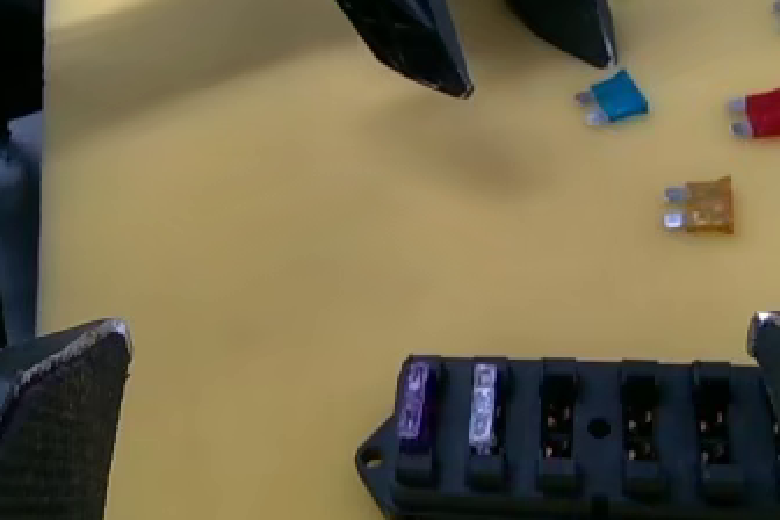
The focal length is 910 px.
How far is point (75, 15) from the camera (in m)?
0.38
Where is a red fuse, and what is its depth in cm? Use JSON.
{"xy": [767, 112], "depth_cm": 26.4}
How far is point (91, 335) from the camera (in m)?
0.10
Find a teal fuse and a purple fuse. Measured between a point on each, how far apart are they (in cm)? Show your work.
Teal fuse: at (614, 100), depth ≈ 27.9 cm
Purple fuse: at (416, 395), depth ≈ 20.1 cm
Offset in the image plane ≈ 10.5 cm
Depth offset = 27.9 - 20.1 = 7.8 cm
Distance = √(offset in the image plane² + depth offset²) = √(10.5² + 7.8²) = 13.1 cm
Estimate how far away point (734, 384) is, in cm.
19.1
